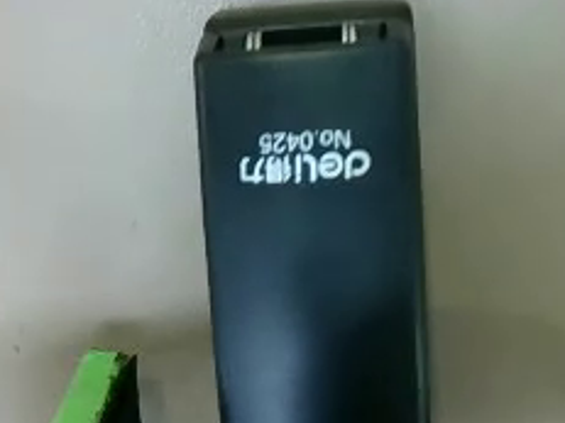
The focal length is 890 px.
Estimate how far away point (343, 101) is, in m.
0.118
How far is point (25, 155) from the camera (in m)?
0.150
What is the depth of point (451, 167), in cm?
14.1
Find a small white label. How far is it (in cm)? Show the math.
Location: (292, 157)
Edge pixels: (240, 161), (367, 152)
Size in the image = sqrt((367 - 240)**2 + (161 - 152)**2) = 127 px
Actual size ~ 1.7 cm
Distance = focal length * actual size / size in the image = 890 * 1.7 / 127 = 11.9 cm
